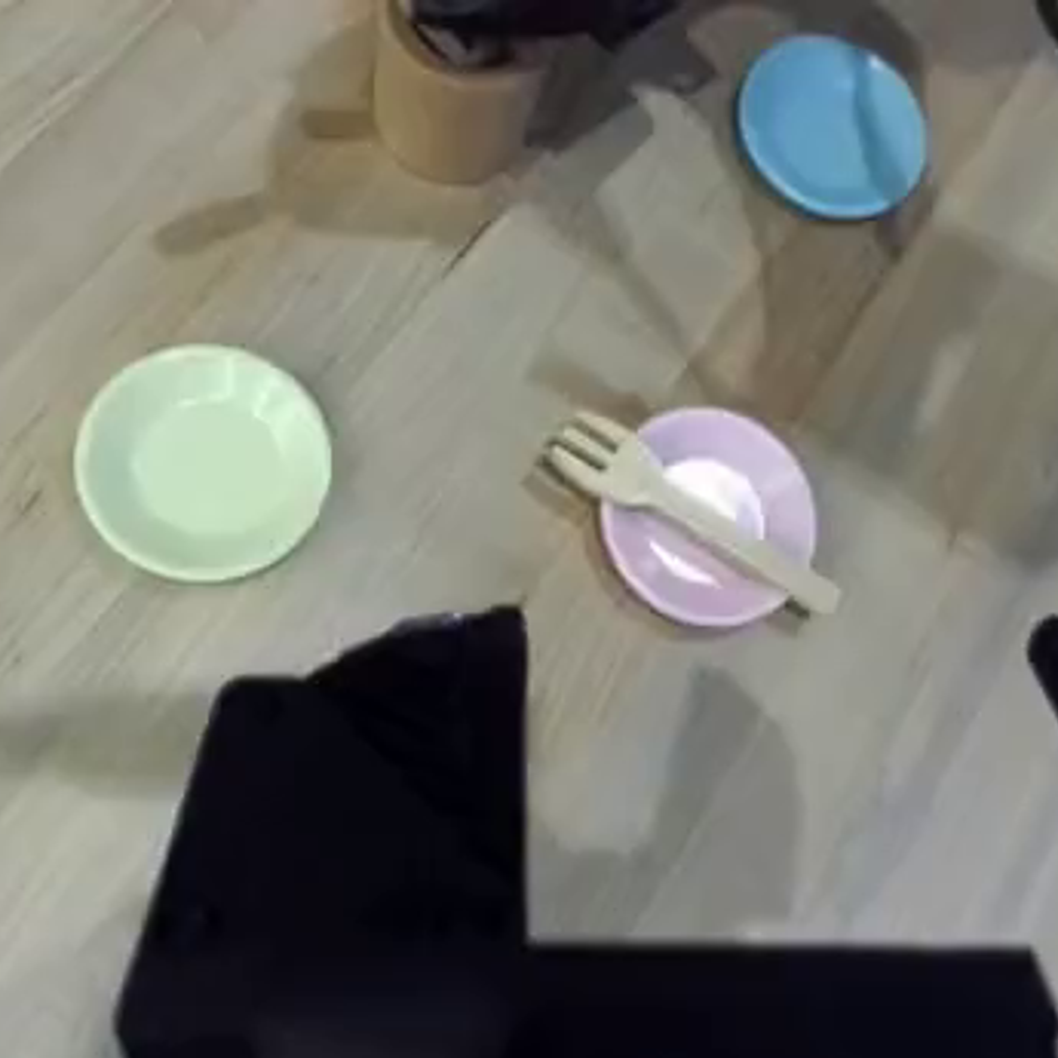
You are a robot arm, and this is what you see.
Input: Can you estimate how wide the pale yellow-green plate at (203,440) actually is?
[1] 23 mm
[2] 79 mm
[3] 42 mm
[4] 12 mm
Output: [2] 79 mm
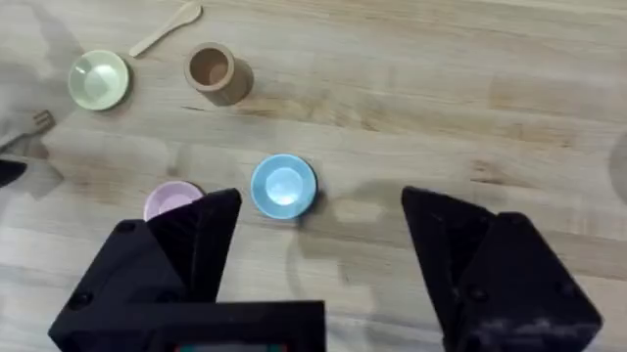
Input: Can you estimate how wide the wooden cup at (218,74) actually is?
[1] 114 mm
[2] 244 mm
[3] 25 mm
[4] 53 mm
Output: [4] 53 mm
